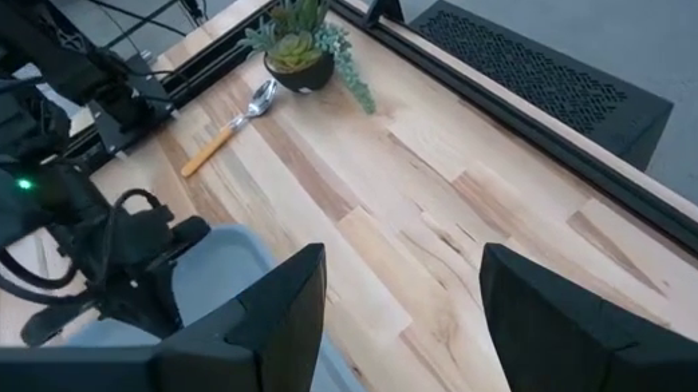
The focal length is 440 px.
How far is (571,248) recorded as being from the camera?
0.416 meters

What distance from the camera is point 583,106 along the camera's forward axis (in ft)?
2.629

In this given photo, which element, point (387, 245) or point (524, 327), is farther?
point (387, 245)

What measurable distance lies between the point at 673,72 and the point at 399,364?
5.160 feet

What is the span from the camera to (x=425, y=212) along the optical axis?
48.9 centimetres

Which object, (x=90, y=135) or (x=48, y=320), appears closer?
(x=48, y=320)

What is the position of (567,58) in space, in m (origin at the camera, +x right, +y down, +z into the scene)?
(0.449, -0.284, 0.870)

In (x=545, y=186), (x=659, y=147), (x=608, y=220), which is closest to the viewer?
(x=608, y=220)

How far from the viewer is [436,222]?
18.81 inches

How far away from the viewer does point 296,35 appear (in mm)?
603

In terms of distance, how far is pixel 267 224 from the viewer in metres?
0.550

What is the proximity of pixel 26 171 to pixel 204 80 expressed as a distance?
0.418m

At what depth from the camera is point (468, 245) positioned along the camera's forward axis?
1.484 feet

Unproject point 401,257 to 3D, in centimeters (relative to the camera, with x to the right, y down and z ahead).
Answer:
(5.7, 6.7, 47.0)

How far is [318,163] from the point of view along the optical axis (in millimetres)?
576

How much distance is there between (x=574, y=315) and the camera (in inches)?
2.66

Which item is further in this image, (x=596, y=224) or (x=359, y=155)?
(x=359, y=155)

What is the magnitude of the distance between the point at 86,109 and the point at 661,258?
903 millimetres

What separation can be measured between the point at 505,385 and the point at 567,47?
1.613m

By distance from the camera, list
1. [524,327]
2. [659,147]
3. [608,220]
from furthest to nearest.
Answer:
1. [659,147]
2. [608,220]
3. [524,327]

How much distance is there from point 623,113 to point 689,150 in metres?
0.732

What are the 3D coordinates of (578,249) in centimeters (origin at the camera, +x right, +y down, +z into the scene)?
(22.3, 5.2, 41.4)

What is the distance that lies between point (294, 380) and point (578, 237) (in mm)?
415
